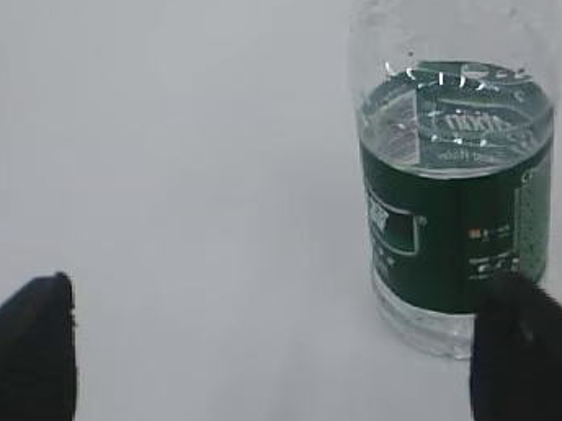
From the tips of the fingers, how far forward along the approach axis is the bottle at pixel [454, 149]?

94 mm

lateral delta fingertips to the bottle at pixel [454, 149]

52 mm to the right

